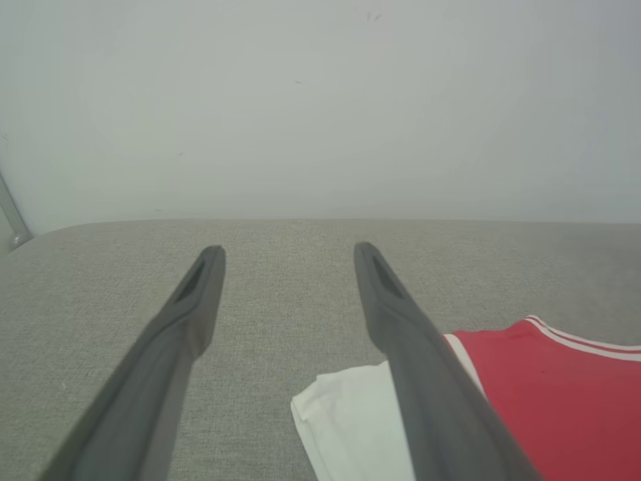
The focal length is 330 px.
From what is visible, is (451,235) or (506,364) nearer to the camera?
(506,364)

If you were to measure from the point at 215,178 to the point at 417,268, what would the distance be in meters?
0.398

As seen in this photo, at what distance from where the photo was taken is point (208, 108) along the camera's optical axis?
1.702 ft

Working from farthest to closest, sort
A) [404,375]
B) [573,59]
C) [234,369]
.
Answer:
1. [573,59]
2. [234,369]
3. [404,375]

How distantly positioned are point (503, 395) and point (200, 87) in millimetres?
544

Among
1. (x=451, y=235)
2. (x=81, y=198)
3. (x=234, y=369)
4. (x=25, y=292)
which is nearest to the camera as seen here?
(x=234, y=369)

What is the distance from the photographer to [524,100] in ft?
1.784

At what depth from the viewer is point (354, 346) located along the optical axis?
26.3 cm

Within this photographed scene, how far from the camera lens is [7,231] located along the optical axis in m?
0.570

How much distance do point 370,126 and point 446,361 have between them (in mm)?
532

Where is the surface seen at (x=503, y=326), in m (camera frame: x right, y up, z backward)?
(0.156, -0.073, -0.287)

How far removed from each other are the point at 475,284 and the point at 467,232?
119mm

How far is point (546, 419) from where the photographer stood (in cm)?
21.7

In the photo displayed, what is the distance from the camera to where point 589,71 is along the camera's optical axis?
1.722ft

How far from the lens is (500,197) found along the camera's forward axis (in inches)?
25.05

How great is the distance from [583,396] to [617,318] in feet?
0.398

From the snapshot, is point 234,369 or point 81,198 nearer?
point 234,369

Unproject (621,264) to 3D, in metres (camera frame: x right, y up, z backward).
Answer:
(0.344, -0.028, -0.379)

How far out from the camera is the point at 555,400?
0.228 m

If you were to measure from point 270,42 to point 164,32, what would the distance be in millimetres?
156

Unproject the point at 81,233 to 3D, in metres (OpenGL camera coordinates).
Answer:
(-0.323, 0.009, -0.423)

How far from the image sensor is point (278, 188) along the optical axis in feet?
1.969

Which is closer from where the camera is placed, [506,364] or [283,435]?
[283,435]
